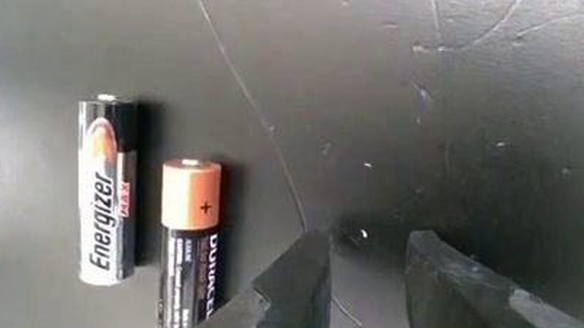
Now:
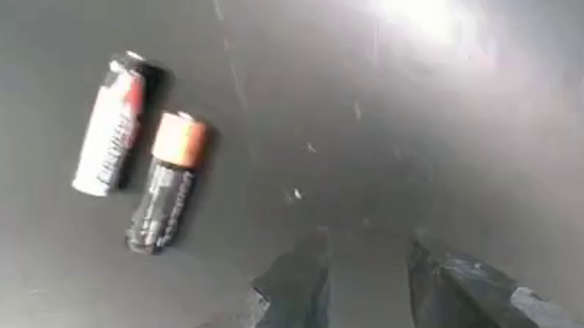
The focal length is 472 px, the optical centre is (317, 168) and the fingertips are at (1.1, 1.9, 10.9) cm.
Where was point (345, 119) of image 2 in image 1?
[406, 119]
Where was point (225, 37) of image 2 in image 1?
[220, 41]
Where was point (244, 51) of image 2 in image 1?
[250, 53]
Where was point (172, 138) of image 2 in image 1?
[174, 197]
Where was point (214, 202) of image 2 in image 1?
[254, 264]
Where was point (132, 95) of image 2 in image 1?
[103, 146]
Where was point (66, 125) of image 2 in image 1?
[55, 202]
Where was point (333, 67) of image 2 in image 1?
[371, 54]
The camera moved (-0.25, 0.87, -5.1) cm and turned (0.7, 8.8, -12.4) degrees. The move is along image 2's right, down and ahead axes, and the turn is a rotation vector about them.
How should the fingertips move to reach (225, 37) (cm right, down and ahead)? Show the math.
Match in image 1: (220, 41)
Lens distortion: small
With the camera's turn undone = (220, 41) rotated by (-0.7, -8.8, 12.4) degrees = (173, 16)
Shift in x = 173 − 225 = -52 px
Pixels from centre = 173 − 317 = -144 px
Depth = (focal length × move right − pixels from centre × move ahead) / shift = (472 × (-0.25) − (-144) × (-5.1)) / (-52) = (-118 − 734.4) / (-52) = -852.4 / (-52) = 16.4 cm
Right of the camera = (x − centre x) × depth / focal length = (225 − 317) × 16.4 / 472 = -3.2 cm
Down from the camera = (y − centre y) × depth / focal length = (37 − 168) × 16.4 / 472 = -4.6 cm
Offset = (right, down, depth) − fingertips = (-3.2, -4.6, 16.4) − (1.1, 1.9, 10.9) = (-4.3, -6.5, 5.5) cm
Between the fingers? no
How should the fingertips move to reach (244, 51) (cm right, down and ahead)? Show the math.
Match in image 1: (250, 53)
Lens distortion: small
With the camera's turn undone = (250, 53) rotated by (-0.7, -8.8, 12.4) degrees = (202, 36)
Shift in x = 202 − 244 = -42 px
Pixels from centre = 202 − 317 = -115 px
Depth = (focal length × move right − pixels from centre × move ahead) / shift = (472 × (-0.25) − (-115) × (-5.1)) / (-42) = (-118 − 586.5) / (-42) = -704.5 / (-42) = 16.8 cm
Right of the camera = (x − centre x) × depth / focal length = (244 − 317) × 16.8 / 472 = -2.6 cm
Down from the camera = (y − centre y) × depth / focal length = (51 − 168) × 16.8 / 472 = -4.2 cm
Offset = (right, down, depth) − fingertips = (-2.6, -4.2, 16.8) − (1.1, 1.9, 10.9) = (-3.7, -6.1, 5.9) cm
Between the fingers? no
